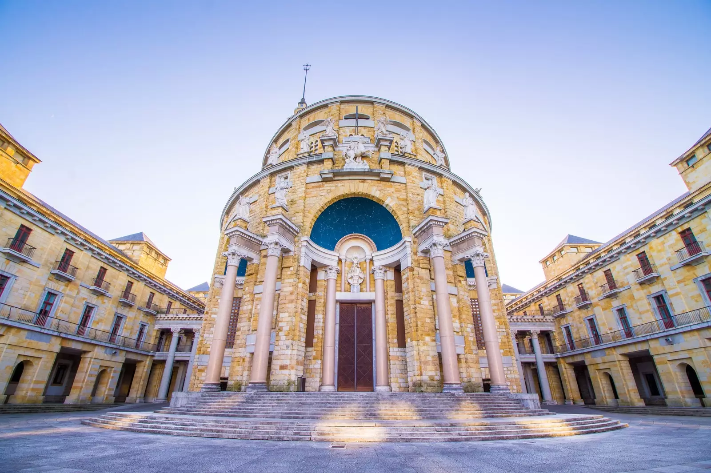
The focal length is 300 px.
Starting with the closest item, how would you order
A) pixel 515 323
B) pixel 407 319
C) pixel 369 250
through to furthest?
pixel 407 319 → pixel 369 250 → pixel 515 323

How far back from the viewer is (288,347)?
1406 centimetres

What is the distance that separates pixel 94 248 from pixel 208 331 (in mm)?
13559

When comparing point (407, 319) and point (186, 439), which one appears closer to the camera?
point (186, 439)

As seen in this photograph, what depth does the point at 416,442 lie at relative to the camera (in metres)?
6.95

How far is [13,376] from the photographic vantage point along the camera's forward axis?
21844mm

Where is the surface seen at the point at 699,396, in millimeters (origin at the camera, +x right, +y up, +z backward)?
(22527, -10514, -19359)

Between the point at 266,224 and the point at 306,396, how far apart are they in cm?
906

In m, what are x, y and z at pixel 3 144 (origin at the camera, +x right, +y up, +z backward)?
(-24.38, 6.37, -20.45)

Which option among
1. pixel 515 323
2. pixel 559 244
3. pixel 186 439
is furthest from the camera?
pixel 559 244

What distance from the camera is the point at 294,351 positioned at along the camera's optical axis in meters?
14.1

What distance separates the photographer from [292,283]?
1527 centimetres

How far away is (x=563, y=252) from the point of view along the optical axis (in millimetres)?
33594

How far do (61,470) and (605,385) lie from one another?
33.4 metres

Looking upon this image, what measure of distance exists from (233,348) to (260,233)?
673cm

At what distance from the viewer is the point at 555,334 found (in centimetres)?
3017

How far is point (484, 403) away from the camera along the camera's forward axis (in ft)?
37.2

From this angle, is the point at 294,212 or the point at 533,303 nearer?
the point at 294,212

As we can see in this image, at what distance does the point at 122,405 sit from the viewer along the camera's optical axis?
2222 cm

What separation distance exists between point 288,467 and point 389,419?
587 centimetres

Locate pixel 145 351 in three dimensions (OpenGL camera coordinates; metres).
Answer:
(-19.93, -10.95, -27.98)

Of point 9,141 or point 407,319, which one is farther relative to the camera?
point 9,141

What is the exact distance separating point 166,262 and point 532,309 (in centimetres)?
4494
